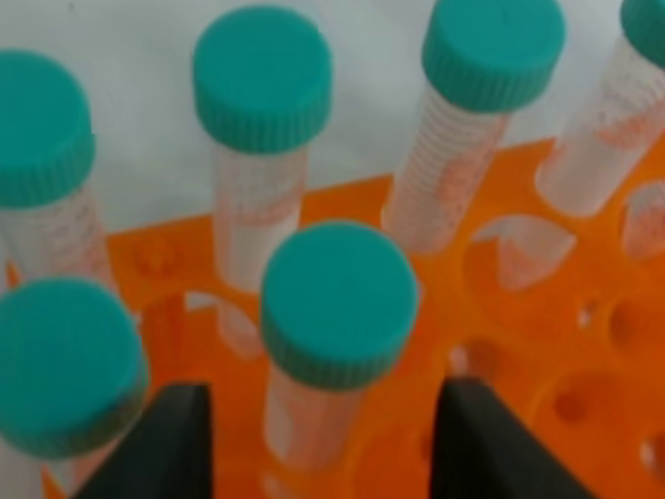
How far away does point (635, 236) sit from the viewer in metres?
0.216

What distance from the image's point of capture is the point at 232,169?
14.7cm

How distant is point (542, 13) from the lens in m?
0.143

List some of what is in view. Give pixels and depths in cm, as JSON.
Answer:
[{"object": "teal-capped test tube", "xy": [333, 321], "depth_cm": 11.5}]

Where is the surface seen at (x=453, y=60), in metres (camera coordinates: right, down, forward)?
(0.018, -0.028, 0.141)

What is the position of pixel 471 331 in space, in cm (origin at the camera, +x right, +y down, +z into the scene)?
(2.6, 1.5, 18.2)

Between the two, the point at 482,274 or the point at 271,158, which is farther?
the point at 482,274

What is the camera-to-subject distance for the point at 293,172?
5.90 inches

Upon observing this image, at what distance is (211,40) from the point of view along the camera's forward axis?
0.133 m

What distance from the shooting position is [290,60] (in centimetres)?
13.2

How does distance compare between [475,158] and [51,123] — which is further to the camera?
[475,158]

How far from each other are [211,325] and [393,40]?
0.462 ft

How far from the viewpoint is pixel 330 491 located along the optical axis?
0.164m

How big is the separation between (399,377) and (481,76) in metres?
0.061

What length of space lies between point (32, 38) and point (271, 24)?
0.162m

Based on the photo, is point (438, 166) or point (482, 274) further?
point (482, 274)

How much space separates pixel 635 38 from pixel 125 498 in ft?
0.370

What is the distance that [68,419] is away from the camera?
106 millimetres
